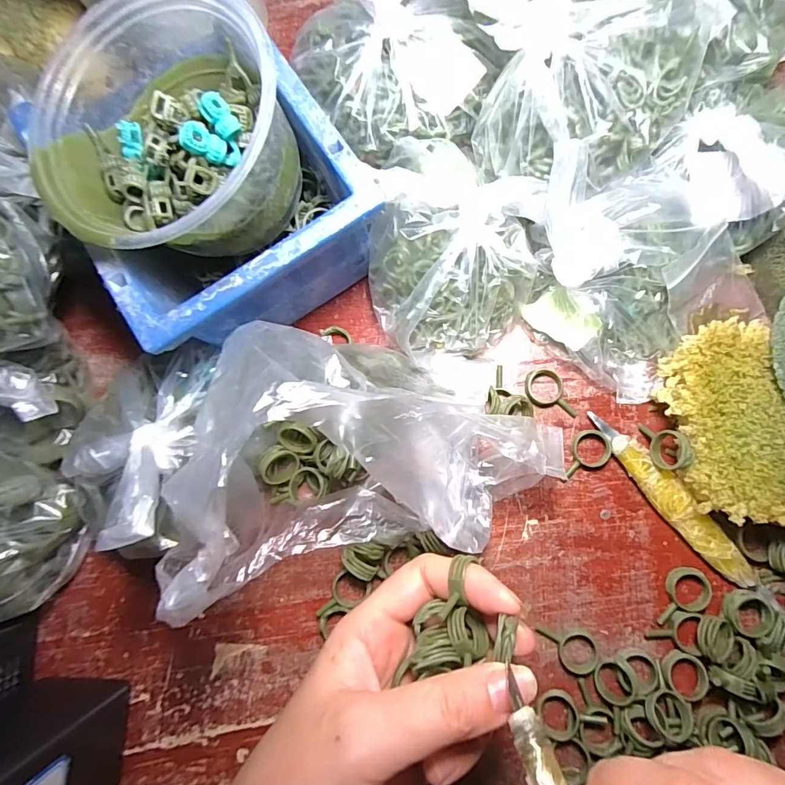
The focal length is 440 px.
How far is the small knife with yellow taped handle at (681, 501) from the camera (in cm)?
23.7
